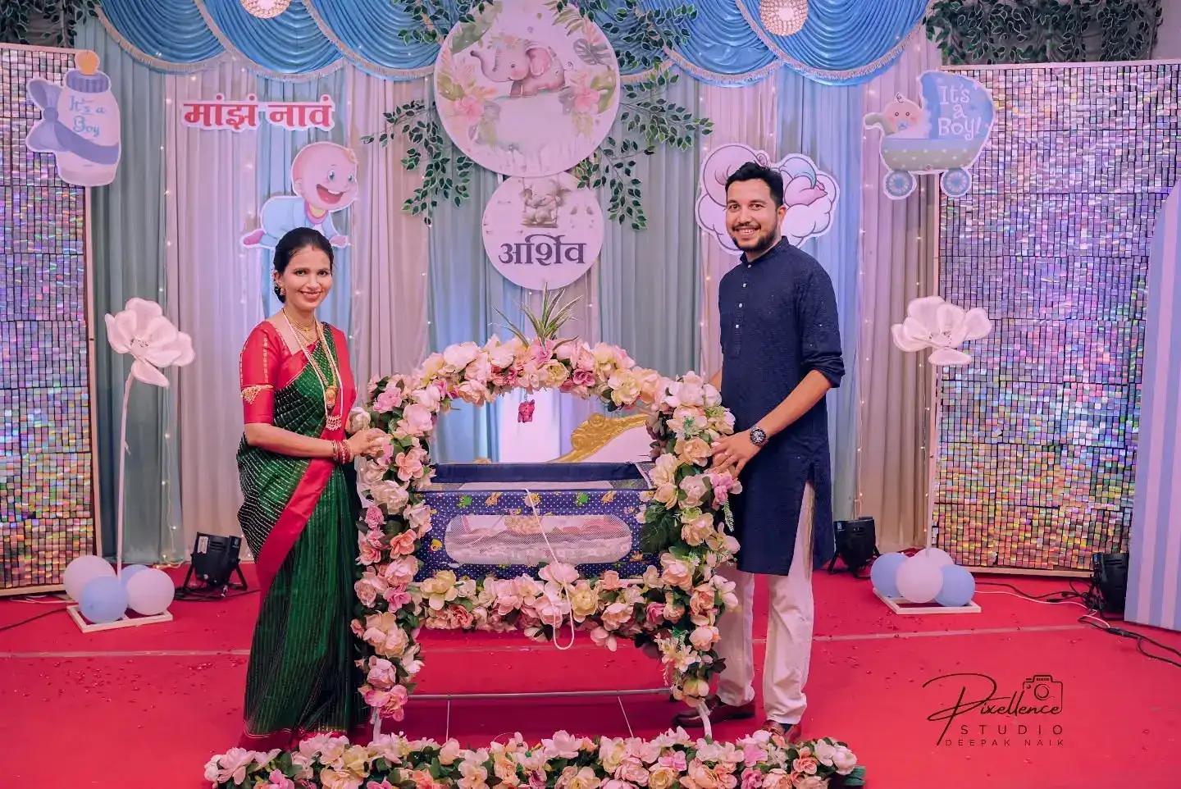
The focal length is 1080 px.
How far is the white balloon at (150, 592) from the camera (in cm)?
452.3
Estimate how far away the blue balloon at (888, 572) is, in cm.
477.7
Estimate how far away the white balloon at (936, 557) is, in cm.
481.2
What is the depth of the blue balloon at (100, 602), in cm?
441.4
